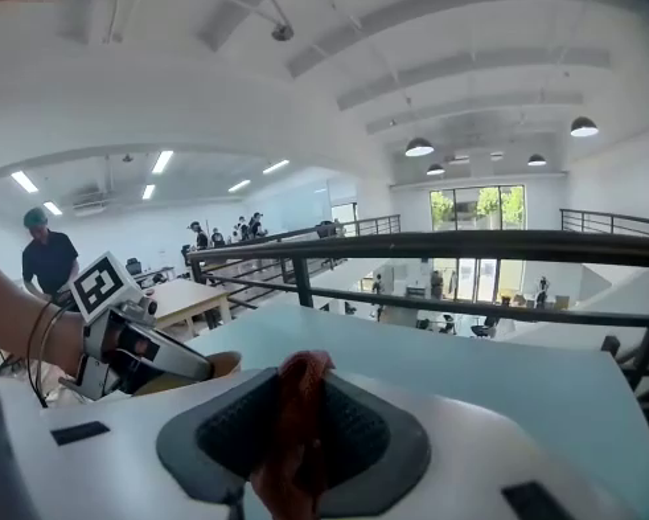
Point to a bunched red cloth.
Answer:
[291, 490]

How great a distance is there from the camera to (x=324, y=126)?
3602 millimetres

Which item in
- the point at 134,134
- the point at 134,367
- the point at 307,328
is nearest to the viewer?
the point at 134,367

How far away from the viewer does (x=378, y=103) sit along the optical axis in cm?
376.4

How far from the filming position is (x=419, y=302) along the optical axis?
0.652m

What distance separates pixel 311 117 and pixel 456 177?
16.467 feet

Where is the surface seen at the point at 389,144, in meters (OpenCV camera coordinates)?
(2.081, -3.582, 5.806)

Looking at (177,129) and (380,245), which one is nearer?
(380,245)

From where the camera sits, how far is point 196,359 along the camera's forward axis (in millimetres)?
173

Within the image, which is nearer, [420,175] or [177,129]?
[177,129]

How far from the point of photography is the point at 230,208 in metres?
5.831

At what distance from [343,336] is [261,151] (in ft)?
9.047

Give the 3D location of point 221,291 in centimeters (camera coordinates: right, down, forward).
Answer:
(-67.3, 20.5, 118.9)

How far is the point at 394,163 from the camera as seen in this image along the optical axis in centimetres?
645.5

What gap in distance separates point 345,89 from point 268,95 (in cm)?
177.5

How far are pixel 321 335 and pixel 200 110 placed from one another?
267.8 centimetres

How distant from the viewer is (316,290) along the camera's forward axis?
0.906 meters

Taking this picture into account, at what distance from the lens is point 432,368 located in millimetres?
399
